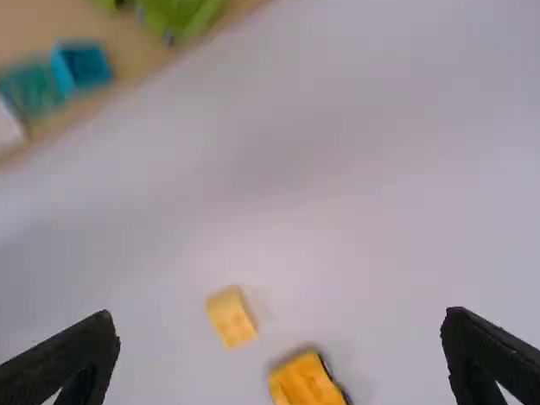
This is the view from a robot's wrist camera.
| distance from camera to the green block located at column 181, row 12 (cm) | 26.1 |
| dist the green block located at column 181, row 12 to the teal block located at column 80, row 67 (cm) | 8.8 |
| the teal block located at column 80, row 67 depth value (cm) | 26.0 |
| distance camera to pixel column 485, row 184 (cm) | 31.1 |
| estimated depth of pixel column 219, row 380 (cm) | 33.8 |
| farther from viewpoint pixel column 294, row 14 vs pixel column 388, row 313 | pixel column 388, row 313 |
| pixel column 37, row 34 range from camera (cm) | 27.3 |
